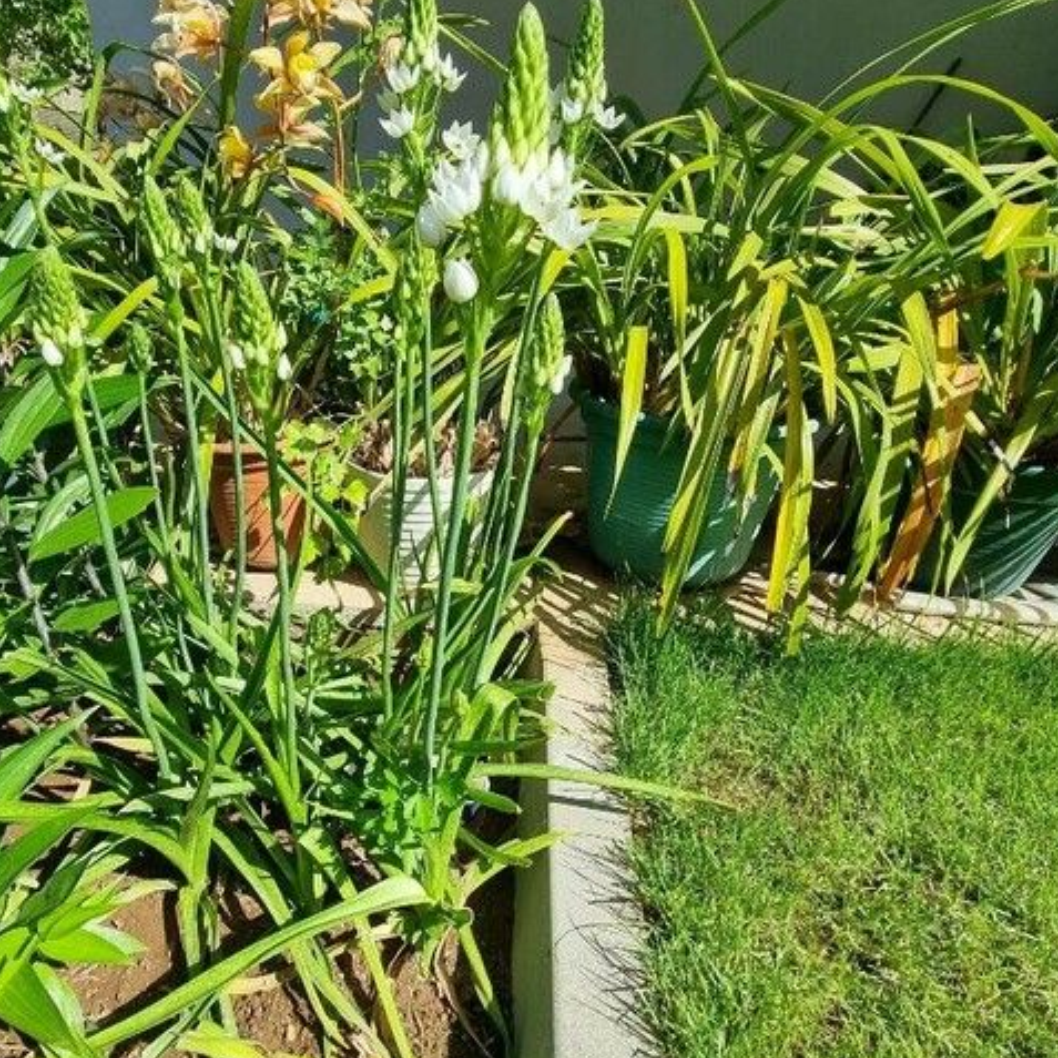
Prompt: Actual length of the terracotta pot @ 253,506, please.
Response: 0.19 meters

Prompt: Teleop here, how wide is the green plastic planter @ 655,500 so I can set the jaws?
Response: 0.26 meters

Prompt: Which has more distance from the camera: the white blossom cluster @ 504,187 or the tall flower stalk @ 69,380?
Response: the tall flower stalk

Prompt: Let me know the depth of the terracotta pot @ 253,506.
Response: 1.68 meters

